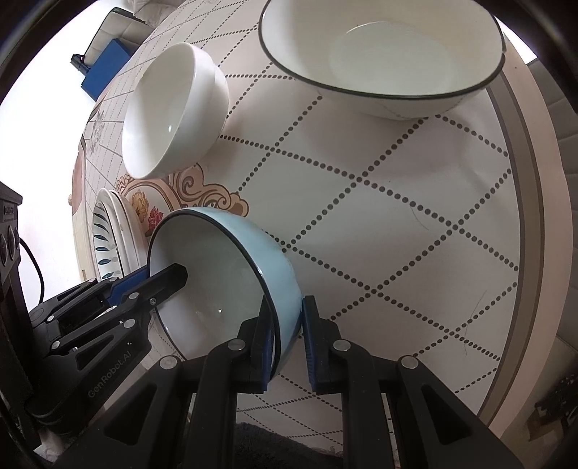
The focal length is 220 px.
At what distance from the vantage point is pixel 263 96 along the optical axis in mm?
140

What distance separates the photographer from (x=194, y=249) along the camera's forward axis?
143 mm

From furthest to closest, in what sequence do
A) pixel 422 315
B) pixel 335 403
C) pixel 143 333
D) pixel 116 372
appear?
pixel 335 403 → pixel 422 315 → pixel 143 333 → pixel 116 372

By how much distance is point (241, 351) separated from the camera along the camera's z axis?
7.4cm

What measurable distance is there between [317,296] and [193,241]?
9.1cm

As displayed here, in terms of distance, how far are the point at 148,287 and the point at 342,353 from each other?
4.70 inches

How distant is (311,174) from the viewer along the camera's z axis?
0.136m

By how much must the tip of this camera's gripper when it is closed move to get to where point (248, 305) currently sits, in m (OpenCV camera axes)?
(-0.030, 0.007, 0.027)

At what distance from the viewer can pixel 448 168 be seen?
0.315 feet

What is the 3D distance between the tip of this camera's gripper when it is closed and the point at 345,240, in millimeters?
53

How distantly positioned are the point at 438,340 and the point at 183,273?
0.184 metres

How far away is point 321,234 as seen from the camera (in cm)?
14.0

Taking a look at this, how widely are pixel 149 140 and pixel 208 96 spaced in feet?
0.342

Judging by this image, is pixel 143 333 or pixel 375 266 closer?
pixel 143 333

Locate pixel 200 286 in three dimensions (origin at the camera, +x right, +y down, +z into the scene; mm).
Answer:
(-65, 31, 157)

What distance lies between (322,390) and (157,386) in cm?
5.5

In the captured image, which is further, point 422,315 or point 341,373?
point 422,315

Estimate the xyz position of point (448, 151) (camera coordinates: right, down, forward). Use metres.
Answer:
(0.091, -0.053, 0.094)

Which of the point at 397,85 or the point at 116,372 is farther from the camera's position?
the point at 397,85

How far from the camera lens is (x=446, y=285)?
0.107 meters

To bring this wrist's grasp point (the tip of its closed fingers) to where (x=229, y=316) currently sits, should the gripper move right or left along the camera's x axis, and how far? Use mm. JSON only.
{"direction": "left", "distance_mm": 45}

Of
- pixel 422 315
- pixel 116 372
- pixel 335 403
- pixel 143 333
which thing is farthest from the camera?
pixel 335 403

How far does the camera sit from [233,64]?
147mm

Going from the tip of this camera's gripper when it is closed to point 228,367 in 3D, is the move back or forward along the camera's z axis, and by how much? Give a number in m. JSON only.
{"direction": "back", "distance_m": 0.064}

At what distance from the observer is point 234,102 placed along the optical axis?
0.153m

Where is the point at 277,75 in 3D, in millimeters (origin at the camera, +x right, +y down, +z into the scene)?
(-7, -128, 131)
